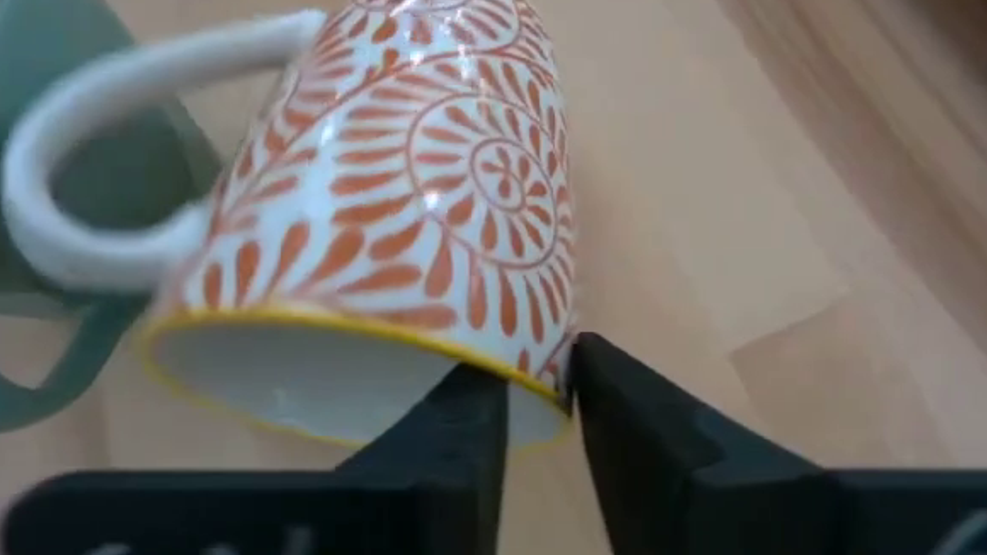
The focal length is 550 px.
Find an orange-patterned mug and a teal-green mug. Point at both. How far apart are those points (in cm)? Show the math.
Orange-patterned mug: pixel (365, 266), depth ≈ 8.1 cm
Teal-green mug: pixel (34, 22), depth ≈ 9.2 cm
Offset across the image ≈ 7.1 cm
Depth offset = 9.2 - 8.1 = 1.1 cm
Distance = sqrt(offset across the image^2 + depth offset^2) = sqrt(7.1^2 + 1.1^2) = 7.2 cm
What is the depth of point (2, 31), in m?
0.087
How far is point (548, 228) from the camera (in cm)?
10.0
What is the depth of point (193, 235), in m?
0.094
